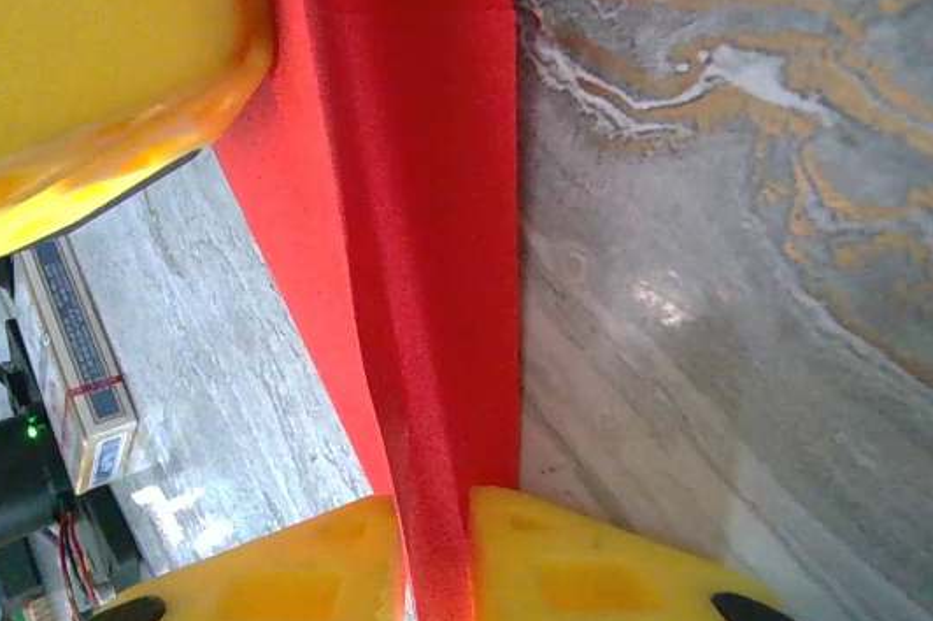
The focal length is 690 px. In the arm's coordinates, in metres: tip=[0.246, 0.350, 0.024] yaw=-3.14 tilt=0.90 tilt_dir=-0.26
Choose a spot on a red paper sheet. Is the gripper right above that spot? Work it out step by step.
Red paper sheet: pixel (369, 165)
Spot straight below the gripper: (439, 523)
Gap right in the picture ≈ -0.003 m
Gap up in the picture ≈ 0.049 m
Picture right, in the arm's axes = (cos(yaw), sin(yaw)) = (cos(-3.14), sin(-3.14)) = (-1.000, -0.002)
Picture up, in the arm's axes = (-sin(yaw), cos(yaw)) = (0.002, -1.000)
Move = gap right * picture right + gap up * picture up = -0.003 * (-1.000, -0.002) + 0.049 * (0.002, -1.000) = (0.003, -0.049) m
Goal = tip + move = (0.246, 0.350) + (0.003, -0.049) = (0.249, 0.301) m
Distance to move = sqrt(0.003^2 + (-0.049)^2) = 0.049 m
Lined up (within 0.02 m)? 0.049 >= 0.02, so no
